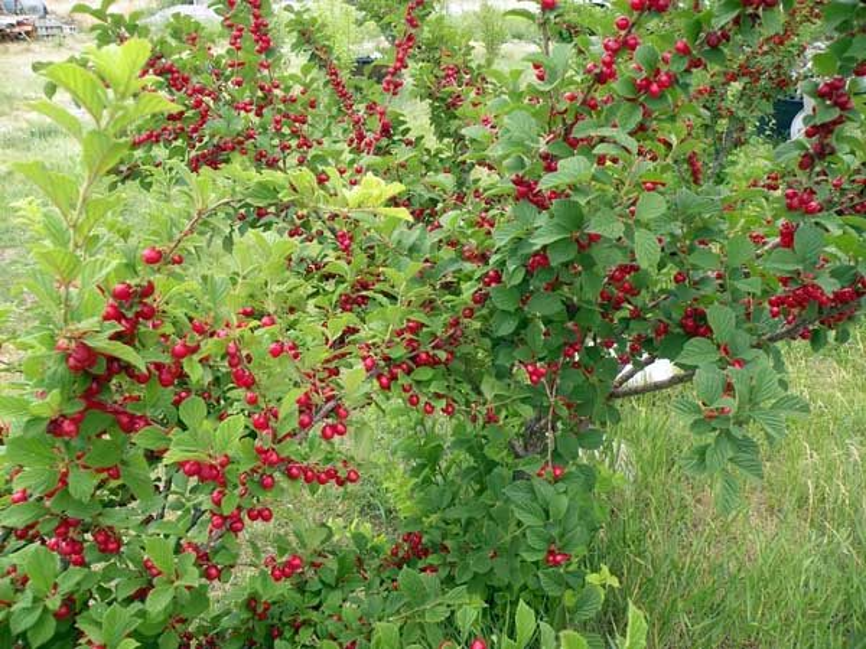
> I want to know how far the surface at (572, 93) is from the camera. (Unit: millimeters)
~1204 millimeters.
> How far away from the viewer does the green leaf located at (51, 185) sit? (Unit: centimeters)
~87.1 centimeters.
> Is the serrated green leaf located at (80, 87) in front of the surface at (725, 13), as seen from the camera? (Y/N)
Y.
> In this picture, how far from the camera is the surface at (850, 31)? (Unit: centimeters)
~111.4 centimeters.
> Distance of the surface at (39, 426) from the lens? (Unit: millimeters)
~927 millimeters.
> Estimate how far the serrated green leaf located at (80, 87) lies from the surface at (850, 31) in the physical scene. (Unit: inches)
~27.4 inches.
